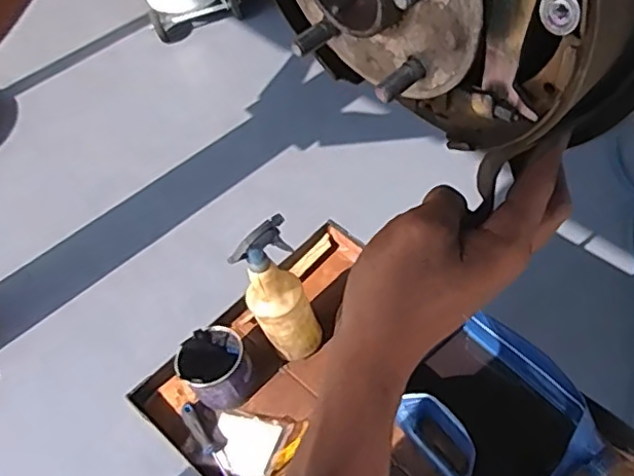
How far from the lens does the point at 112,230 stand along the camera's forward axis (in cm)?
231.8

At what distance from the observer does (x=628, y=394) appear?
66.43 inches

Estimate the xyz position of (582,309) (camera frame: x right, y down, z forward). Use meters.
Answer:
(0.883, 0.240, 1.890)

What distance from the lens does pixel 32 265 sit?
7.578 ft

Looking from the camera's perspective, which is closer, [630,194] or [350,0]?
[350,0]

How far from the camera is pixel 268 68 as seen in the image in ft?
8.780

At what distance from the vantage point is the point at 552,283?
6.458ft

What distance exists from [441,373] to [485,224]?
699 mm

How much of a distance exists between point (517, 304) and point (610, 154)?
650mm

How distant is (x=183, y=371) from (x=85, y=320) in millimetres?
1318

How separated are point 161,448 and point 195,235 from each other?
71.9 centimetres

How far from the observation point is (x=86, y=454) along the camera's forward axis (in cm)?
202.0

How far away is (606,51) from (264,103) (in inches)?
93.83

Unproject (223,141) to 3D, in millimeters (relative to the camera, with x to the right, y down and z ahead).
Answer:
(-357, -388, 2542)

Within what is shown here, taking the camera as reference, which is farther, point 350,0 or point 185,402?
point 185,402

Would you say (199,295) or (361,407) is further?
(199,295)

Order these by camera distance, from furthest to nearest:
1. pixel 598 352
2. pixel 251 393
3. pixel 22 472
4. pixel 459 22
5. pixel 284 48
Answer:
pixel 284 48 → pixel 22 472 → pixel 598 352 → pixel 251 393 → pixel 459 22

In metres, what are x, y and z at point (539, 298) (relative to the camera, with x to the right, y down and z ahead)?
(0.767, 0.208, 1.974)

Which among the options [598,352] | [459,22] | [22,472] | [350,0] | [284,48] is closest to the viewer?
[459,22]

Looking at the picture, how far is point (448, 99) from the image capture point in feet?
1.262

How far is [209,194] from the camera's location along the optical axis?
2.385 m

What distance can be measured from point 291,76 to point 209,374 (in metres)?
1.901

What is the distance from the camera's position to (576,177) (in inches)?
80.44
